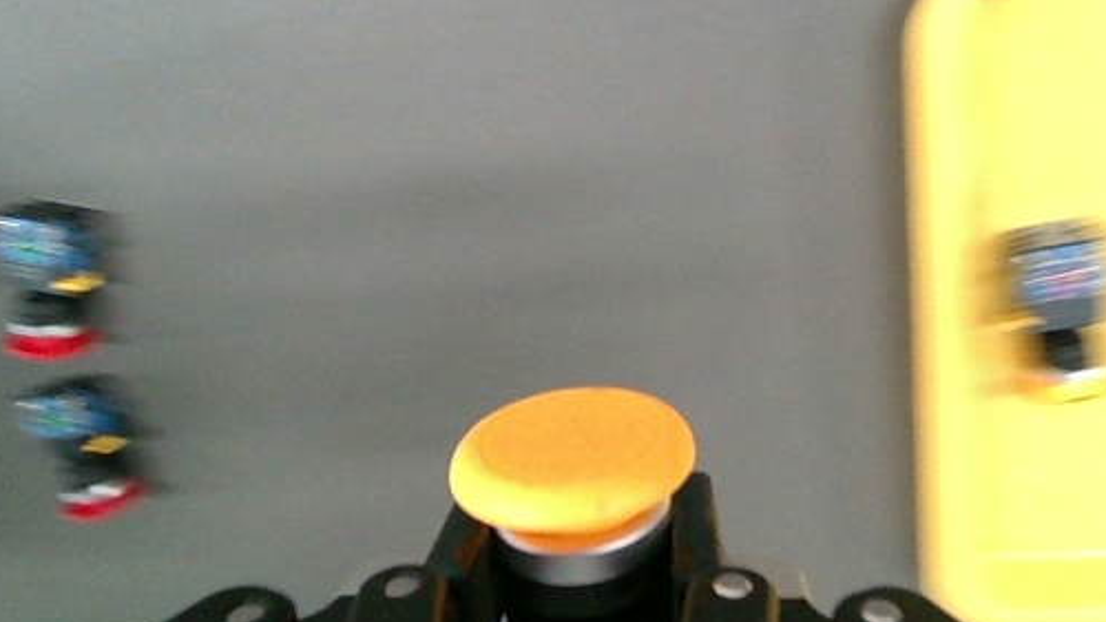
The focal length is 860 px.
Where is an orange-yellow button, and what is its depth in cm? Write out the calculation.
Pixel: (580, 461)
Opposite edges: (449, 473), (694, 453)
Span in the image = √((694 - 449)² + (473 - 453)²) = 246 px
Actual span ≈ 3.9 cm
Depth = focal length × actual span / span in the image = 860 × 3.9 / 246 = 13.6 cm
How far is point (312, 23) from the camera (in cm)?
40.3
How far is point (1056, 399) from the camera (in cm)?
38.4
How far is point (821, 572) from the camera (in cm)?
46.4
